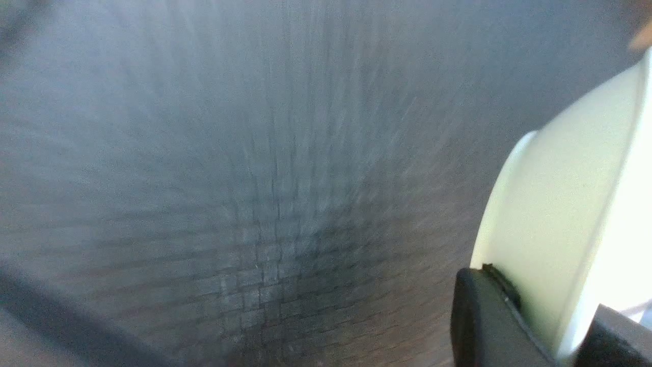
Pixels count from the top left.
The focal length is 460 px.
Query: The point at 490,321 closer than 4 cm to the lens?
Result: no
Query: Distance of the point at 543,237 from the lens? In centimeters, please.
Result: 10.0
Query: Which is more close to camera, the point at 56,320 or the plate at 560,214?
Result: plate at 560,214
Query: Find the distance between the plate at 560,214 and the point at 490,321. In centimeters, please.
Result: 2.8
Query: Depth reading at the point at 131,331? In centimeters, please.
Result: 21.8
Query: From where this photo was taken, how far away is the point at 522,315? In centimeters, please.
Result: 9.7
